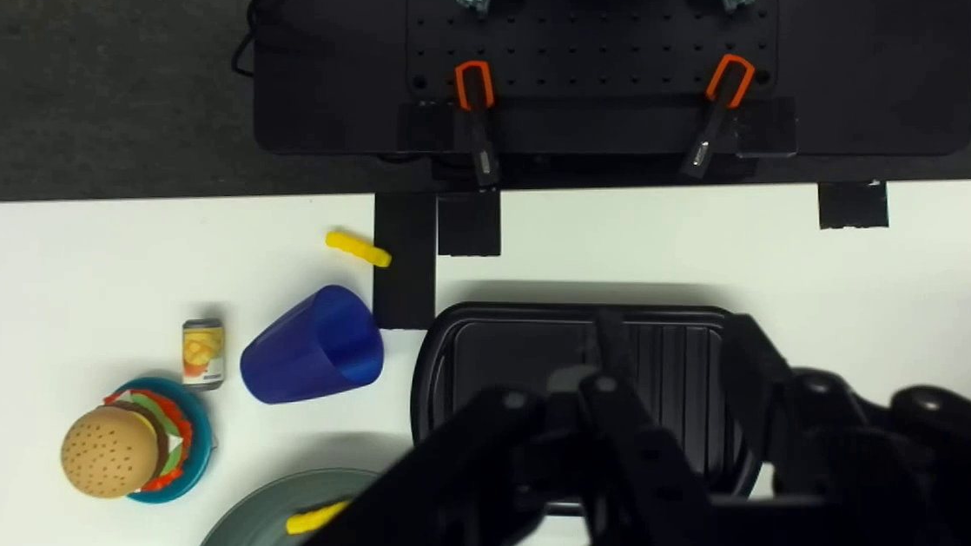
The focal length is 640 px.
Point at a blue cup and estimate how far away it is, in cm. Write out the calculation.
Location: (313, 358)
Edges: (284, 314), (338, 392)
Span in pixels = √((338 − 284)² + (392 − 314)²) = 95 px
True span ≈ 6.8 cm
Depth = focal length × true span / span in pixels = 640 × 6.8 / 95 = 45.8 cm
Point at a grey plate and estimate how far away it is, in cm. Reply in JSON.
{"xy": [247, 544], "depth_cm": 49.2}
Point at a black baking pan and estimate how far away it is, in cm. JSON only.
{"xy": [494, 343], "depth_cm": 48.7}
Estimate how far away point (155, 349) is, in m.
0.523
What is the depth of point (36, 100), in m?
1.447
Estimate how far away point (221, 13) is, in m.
1.399
